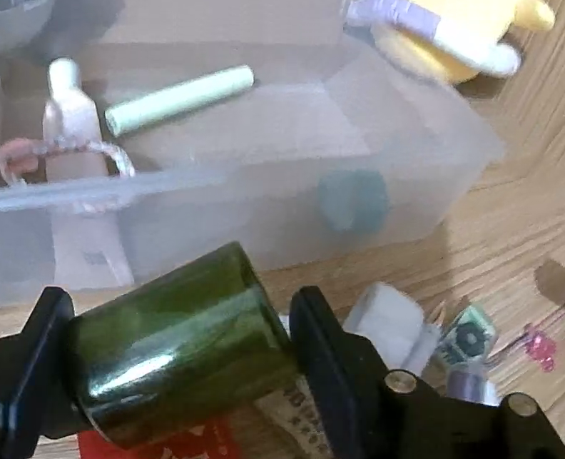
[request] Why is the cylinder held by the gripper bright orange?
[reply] It isn't orange; it's dark green.
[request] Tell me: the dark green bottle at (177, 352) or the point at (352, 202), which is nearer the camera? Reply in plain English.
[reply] The dark green bottle is in front.
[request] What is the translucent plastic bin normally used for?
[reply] Storing small items
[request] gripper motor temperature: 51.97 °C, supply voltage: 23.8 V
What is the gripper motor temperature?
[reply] 51.97 °C
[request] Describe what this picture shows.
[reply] A black gripper holds a shiny dark green cylindrical object over a wooden surface scattered with small items, in front of a translucent plastic bin.
